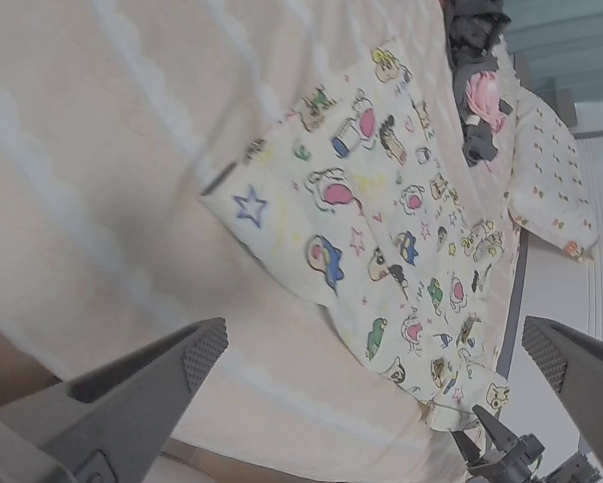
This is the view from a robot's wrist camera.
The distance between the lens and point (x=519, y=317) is 832 mm.
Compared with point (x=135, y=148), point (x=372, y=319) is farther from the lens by 147 mm.
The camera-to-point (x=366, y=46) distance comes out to 295 mm.
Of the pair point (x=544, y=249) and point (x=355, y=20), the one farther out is point (x=544, y=249).
